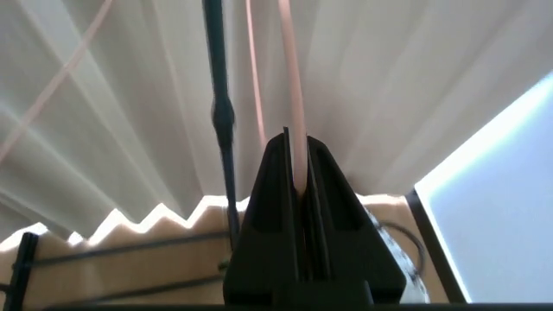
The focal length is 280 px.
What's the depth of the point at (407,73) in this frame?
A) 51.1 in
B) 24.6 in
B
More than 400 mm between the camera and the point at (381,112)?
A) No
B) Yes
B
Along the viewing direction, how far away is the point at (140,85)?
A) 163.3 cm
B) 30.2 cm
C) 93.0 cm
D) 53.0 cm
D
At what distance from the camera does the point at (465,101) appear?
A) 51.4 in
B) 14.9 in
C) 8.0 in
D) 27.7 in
D
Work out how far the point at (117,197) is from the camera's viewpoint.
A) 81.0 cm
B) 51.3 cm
A
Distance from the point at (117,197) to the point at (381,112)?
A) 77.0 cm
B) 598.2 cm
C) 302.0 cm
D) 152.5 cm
A
